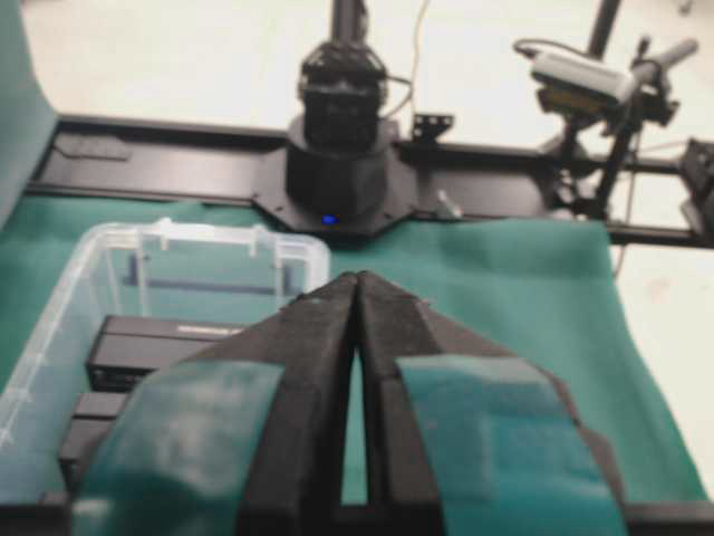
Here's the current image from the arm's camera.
- nearer the camera? the spot at (x=191, y=106) or the spot at (x=320, y=137)
- The spot at (x=320, y=137).
- How far is the spot at (x=108, y=31) from me, looking through this camera?
- Approx. 295.9 centimeters.
- Which sits in front relative to the camera, the spot at (x=79, y=312) or the spot at (x=692, y=209)?
- The spot at (x=79, y=312).
- How far is the spot at (x=138, y=190) from me, looking through this camera?
- Approx. 93.0 centimeters.
- How far is the spot at (x=277, y=213) from where the picture was taken?
- Approx. 87.4 centimeters.
